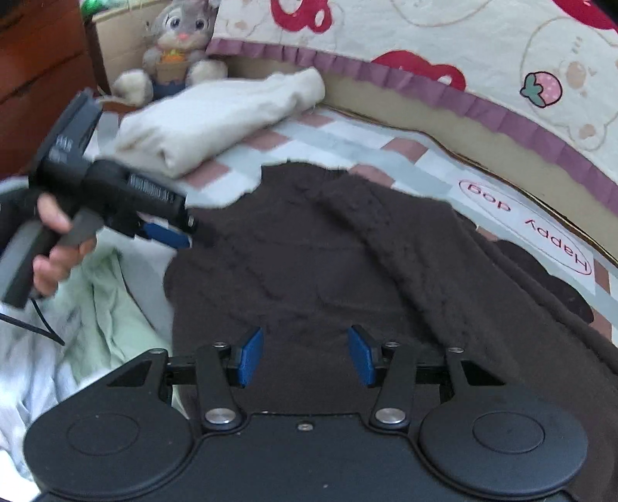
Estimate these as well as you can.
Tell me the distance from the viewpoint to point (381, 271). About 28.2 centimeters
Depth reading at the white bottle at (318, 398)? No white bottle in view
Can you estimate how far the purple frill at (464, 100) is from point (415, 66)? About 10.9 centimeters
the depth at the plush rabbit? About 54.1 centimeters
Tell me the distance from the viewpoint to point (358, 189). About 35.3 centimeters
